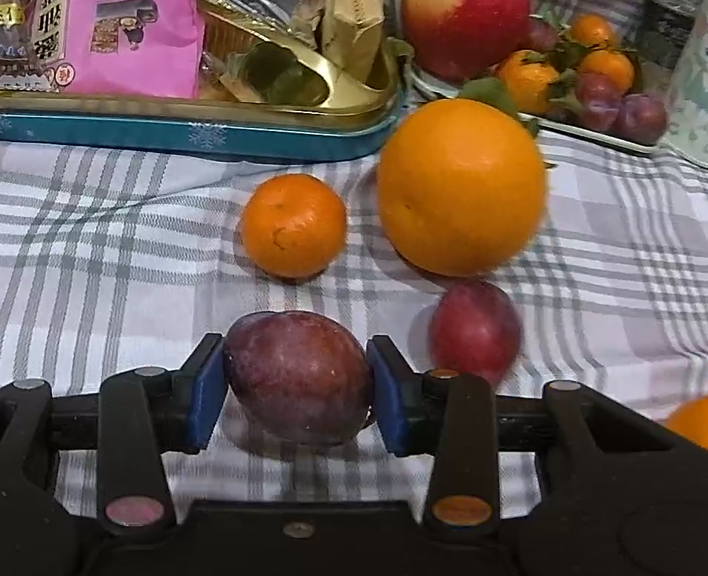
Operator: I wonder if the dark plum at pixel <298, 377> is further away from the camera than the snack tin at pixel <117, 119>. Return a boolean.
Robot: False
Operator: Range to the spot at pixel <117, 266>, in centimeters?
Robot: 19.6
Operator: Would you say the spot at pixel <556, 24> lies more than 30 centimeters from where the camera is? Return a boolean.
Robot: True
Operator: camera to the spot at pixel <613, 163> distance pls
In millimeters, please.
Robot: 309
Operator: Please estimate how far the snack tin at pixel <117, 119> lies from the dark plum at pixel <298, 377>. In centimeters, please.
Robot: 14.8
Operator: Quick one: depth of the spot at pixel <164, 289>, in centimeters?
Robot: 19.7
